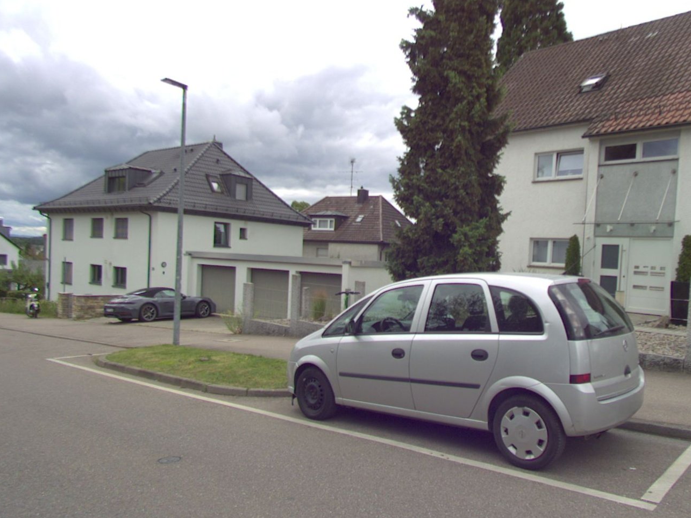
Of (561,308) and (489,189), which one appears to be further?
(489,189)

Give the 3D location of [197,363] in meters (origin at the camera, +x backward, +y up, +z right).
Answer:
(-10.31, -1.91, -2.76)

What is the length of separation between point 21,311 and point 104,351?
66.0 feet

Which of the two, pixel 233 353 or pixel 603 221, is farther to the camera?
pixel 603 221

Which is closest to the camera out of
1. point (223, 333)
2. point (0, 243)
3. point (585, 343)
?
point (585, 343)

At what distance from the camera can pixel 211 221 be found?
32.1m

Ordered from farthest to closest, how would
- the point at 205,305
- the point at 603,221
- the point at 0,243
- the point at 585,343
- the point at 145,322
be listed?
the point at 0,243, the point at 205,305, the point at 145,322, the point at 603,221, the point at 585,343

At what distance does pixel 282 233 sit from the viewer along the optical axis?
119 feet

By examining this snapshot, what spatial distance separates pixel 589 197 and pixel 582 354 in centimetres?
1246

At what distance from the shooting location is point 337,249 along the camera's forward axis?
44214 millimetres

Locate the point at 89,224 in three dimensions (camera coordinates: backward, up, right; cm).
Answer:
(-3471, 206, -1561)

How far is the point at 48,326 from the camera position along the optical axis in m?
24.5

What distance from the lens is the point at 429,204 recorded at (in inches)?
501

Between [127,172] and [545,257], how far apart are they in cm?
2616

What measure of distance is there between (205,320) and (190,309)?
920 mm

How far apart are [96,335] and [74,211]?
61.6 ft

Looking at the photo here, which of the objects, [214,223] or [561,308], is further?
[214,223]

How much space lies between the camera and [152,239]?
98.5 feet

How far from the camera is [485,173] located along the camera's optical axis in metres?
12.7

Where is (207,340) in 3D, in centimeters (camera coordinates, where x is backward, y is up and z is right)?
(-1597, -231, -397)

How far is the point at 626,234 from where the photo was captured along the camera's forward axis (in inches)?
559

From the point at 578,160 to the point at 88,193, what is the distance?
33385 millimetres

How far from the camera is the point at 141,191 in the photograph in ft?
110
